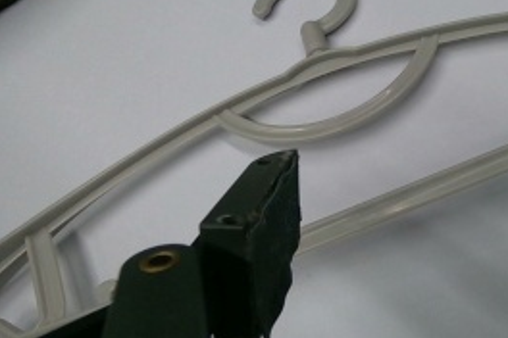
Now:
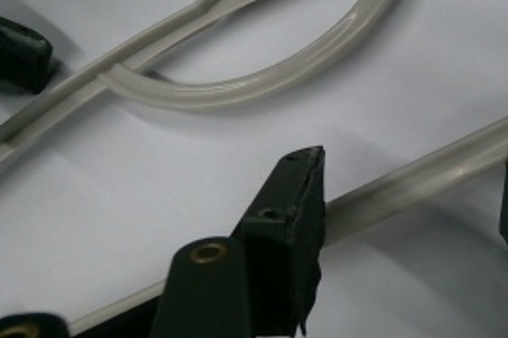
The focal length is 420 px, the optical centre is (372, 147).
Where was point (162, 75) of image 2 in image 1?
[254, 119]
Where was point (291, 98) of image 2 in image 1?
[345, 140]
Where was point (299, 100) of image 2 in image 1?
[350, 142]
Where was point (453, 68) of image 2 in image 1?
[457, 126]
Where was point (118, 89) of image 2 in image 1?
[225, 125]
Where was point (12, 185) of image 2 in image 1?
[140, 188]
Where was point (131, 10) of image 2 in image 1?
[235, 75]
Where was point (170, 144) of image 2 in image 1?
hidden
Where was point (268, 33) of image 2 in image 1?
[331, 96]
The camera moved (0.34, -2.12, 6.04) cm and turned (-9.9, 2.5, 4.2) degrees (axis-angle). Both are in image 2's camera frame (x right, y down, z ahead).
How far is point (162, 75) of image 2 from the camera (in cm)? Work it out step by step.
Same point in image 1: (254, 119)
Lens distortion: small
Corrected for the turn = (254, 119) rotated by (9.9, -2.5, -4.2) degrees = (226, 54)
Shift in x = 226 − 162 = 64 px
Pixels from centre = 226 − 372 = -146 px
Depth = (focal length × move right − pixels from centre × move ahead) ÷ shift = (420 × 0.34 − (-146) × 6.04) ÷ 64 = (142.8 − (-881.84)) ÷ 64 = 1024.64 ÷ 64 = 16.0 cm
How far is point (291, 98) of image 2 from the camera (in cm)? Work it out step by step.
Same point in image 1: (345, 140)
Lens distortion: small
Corrected for the turn = (345, 140) rotated by (9.9, -2.5, -4.2) degrees = (323, 69)
Shift in x = 323 − 291 = 32 px
Pixels from centre = 323 − 372 = -49 px
Depth = (focal length × move right − pixels from centre × move ahead) ÷ shift = (420 × 0.34 − (-49) × 6.04) ÷ 32 = (142.8 − (-295.96)) ÷ 32 = 438.76 ÷ 32 = 13.7 cm
